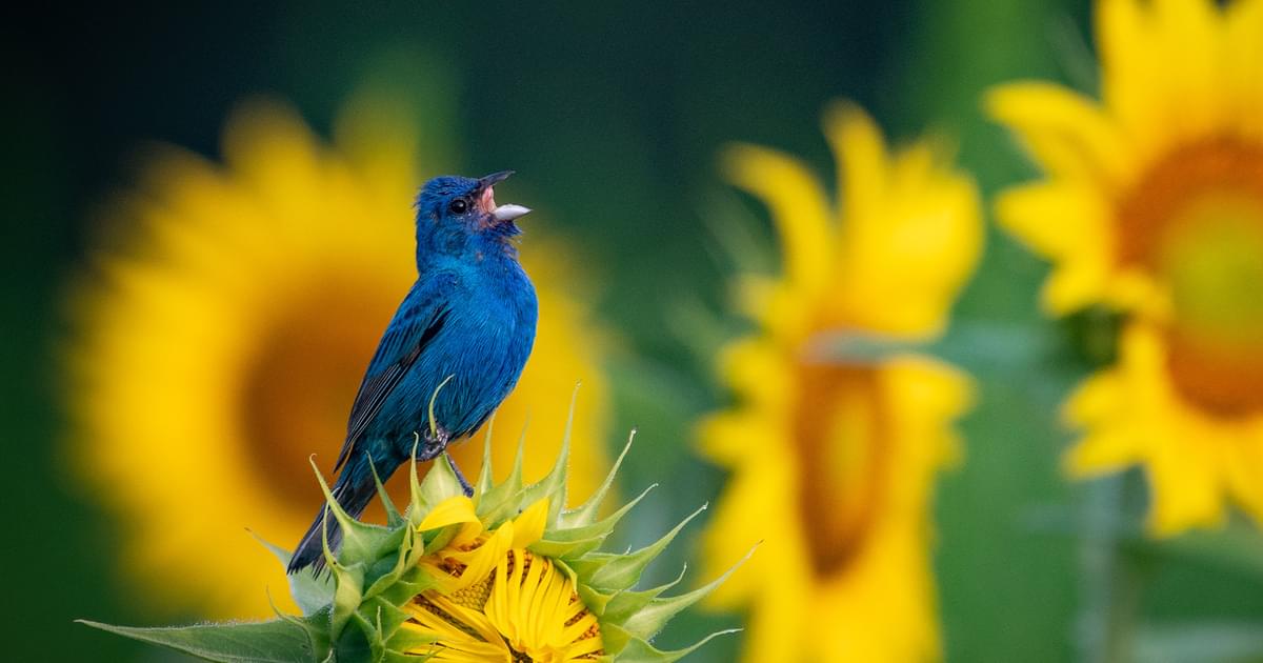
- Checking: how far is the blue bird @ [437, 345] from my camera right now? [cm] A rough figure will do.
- 71 cm
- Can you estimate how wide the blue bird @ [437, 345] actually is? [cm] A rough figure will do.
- 4 cm
